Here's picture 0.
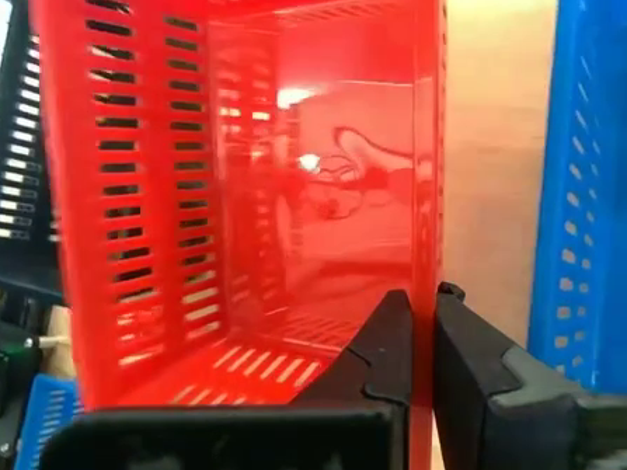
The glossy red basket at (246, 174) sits one hundred seventy-seven millimetres from the camera.
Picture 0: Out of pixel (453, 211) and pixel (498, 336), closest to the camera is pixel (498, 336).
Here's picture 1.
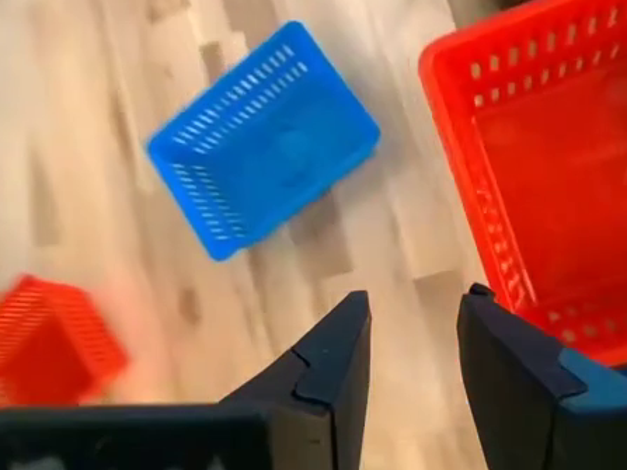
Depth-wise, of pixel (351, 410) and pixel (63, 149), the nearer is pixel (351, 410).
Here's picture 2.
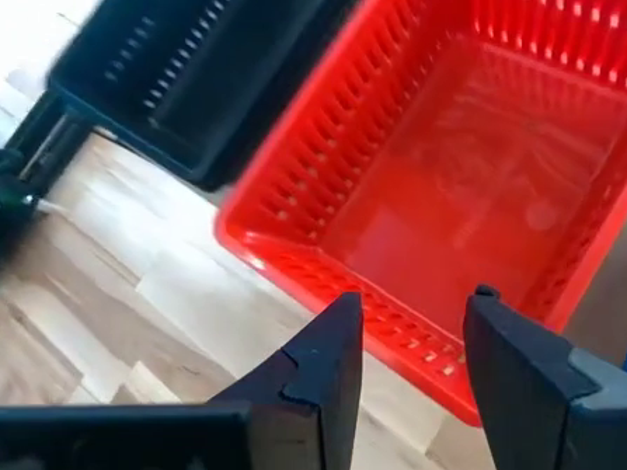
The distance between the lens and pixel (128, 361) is four hundred thirty-two millimetres.
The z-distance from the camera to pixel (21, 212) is five hundred eight millimetres.
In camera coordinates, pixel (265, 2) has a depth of two hundred sixty-nine millimetres.
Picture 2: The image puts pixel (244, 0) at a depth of two hundred seventy-four millimetres.
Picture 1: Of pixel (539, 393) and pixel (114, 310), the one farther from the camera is pixel (114, 310).
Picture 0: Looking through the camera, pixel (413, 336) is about eighty-two millimetres away.
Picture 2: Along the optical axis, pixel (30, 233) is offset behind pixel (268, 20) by two hundred fifty-nine millimetres.
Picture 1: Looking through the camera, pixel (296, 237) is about three hundred eighty-three millimetres away.
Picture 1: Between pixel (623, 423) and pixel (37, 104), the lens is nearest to pixel (623, 423).
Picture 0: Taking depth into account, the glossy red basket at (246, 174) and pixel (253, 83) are thirty-four millimetres apart.
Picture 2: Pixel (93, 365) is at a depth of four hundred forty-five millimetres.
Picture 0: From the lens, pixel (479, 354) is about seventy millimetres away.
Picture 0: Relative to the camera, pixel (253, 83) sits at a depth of one hundred seventy-two millimetres.
